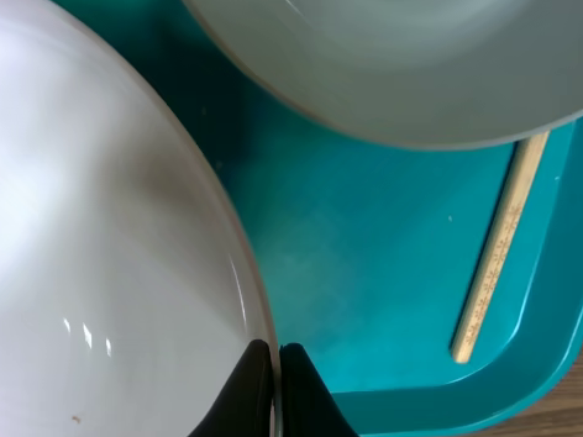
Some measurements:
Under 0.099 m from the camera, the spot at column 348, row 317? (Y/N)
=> N
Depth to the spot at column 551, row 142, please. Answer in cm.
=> 13.6 cm
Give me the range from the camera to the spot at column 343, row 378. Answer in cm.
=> 17.7 cm
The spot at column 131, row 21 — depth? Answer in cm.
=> 11.2 cm
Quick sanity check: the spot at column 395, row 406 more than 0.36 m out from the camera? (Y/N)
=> N
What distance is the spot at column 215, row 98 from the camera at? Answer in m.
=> 0.123 m
